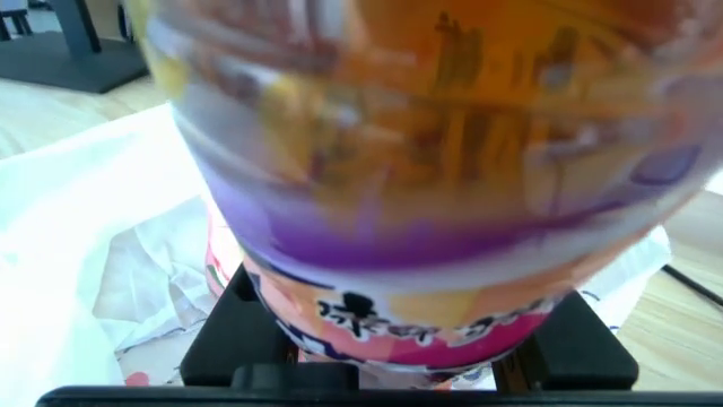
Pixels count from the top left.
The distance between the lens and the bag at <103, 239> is 8.8 inches.
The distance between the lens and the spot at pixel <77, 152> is 7.0 inches.
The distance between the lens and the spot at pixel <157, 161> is 8.6 inches.
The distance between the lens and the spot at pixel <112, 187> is 8.0 inches.
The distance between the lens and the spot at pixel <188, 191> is 10.1 inches.
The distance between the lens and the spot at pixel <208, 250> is 7.0 inches.
